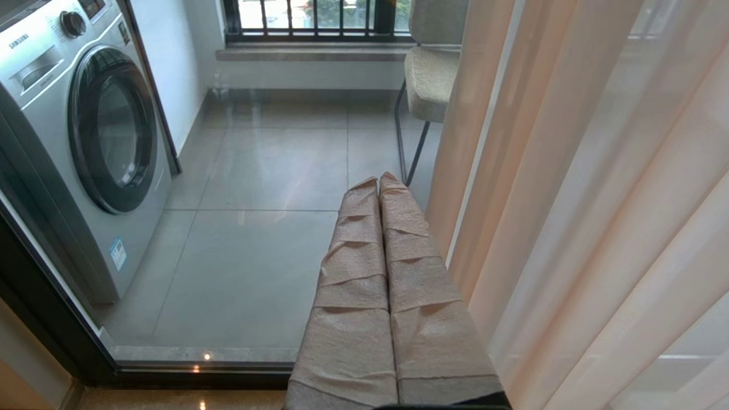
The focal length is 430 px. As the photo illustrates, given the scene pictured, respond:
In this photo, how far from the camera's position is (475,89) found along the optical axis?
15.06 inches

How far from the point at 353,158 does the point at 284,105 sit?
46.4 centimetres

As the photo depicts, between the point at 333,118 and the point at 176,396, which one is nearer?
the point at 176,396

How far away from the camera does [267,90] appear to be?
197.1 centimetres

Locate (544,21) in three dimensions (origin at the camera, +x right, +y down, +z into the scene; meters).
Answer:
(0.140, -0.142, 0.351)

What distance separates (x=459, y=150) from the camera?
1.392 ft

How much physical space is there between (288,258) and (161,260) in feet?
1.35

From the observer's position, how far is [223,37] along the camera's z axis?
1.82 metres

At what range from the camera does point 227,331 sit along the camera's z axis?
4.034 ft

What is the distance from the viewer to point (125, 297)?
128.4 cm

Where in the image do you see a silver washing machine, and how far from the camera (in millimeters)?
(66, 123), 943 millimeters

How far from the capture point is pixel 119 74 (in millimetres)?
1143

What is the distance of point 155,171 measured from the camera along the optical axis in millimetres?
1385

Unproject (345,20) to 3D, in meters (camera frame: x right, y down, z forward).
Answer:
(-0.087, -0.780, 1.868)

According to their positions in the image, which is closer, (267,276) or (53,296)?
(53,296)

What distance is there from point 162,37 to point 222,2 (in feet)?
1.30

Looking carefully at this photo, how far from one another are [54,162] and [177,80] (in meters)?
0.79
